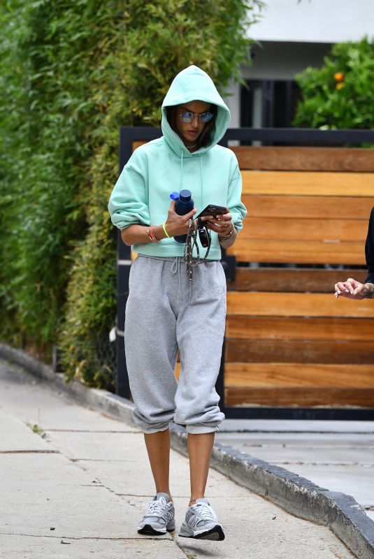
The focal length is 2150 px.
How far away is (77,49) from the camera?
1908 centimetres

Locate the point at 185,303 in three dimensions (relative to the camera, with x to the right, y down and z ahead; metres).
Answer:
(-0.01, 0.10, 8.80)

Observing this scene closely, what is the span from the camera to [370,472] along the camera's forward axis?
1208cm

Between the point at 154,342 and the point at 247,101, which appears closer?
the point at 154,342

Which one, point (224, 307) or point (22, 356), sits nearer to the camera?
point (224, 307)

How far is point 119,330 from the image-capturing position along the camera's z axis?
16562mm

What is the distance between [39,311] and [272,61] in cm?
884

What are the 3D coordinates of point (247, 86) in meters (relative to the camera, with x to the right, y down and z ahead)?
(0.54, -1.73, 19.31)

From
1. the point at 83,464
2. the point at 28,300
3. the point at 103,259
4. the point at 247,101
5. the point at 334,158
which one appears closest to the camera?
the point at 83,464

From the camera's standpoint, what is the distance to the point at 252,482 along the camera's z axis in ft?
36.7

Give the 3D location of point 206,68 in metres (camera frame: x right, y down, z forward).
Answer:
(0.15, -1.57, 15.92)

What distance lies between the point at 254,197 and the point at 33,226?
18.8ft

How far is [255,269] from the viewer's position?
1505cm

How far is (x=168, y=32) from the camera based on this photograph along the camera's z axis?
15883 millimetres

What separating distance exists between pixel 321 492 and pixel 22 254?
40.1 feet

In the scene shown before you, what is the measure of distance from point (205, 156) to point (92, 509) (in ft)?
5.70

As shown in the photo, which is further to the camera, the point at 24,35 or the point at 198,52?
the point at 24,35

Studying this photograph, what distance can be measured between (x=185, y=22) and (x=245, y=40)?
8.03 feet

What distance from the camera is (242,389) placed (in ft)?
49.3

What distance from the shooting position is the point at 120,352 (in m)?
16.4

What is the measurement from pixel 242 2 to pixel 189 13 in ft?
5.76

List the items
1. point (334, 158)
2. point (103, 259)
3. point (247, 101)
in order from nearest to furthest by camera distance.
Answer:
point (334, 158), point (103, 259), point (247, 101)

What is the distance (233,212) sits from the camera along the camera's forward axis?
29.7 feet
